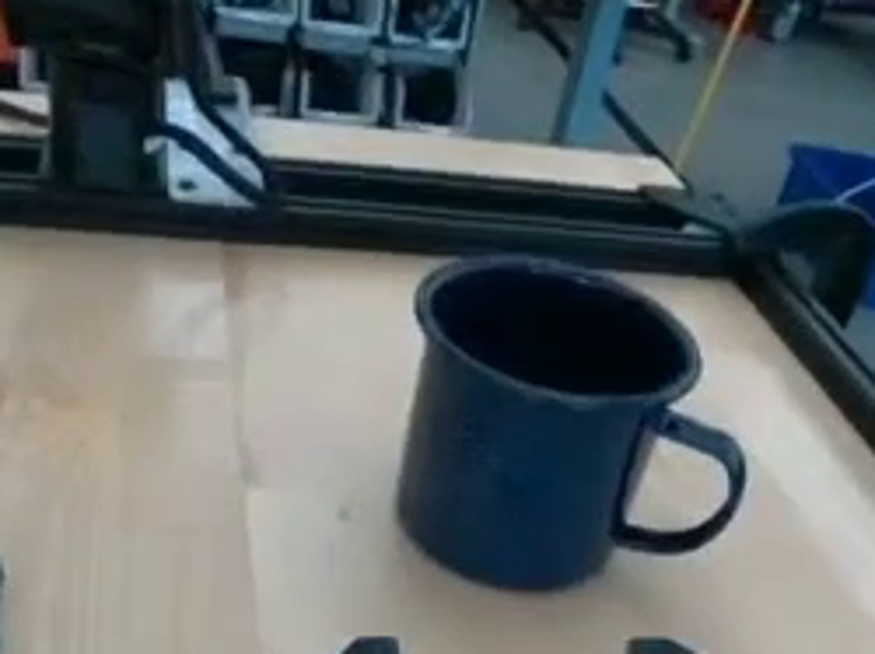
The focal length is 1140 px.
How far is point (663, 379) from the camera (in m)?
0.402
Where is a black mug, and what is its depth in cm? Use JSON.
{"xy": [558, 358], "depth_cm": 44.6}
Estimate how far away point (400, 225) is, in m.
0.609
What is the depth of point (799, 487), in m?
0.500
